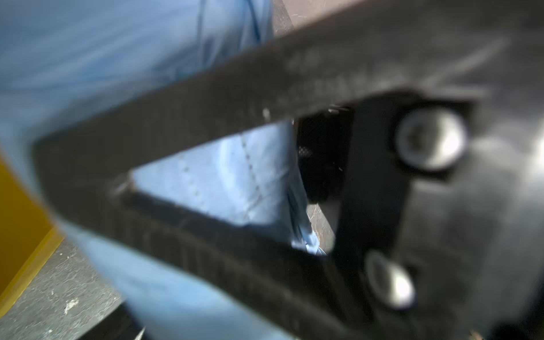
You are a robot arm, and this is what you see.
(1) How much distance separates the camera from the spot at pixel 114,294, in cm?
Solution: About 19.7 centimetres from the camera.
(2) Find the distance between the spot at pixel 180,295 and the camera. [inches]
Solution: 1.9 inches from the camera.
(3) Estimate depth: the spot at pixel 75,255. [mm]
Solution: About 186 millimetres from the camera.
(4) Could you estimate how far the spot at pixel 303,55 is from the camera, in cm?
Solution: I'd estimate 2.2 centimetres.
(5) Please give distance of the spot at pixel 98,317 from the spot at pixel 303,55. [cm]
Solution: It's about 27.5 centimetres.
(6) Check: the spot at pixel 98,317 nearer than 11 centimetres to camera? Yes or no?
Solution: No
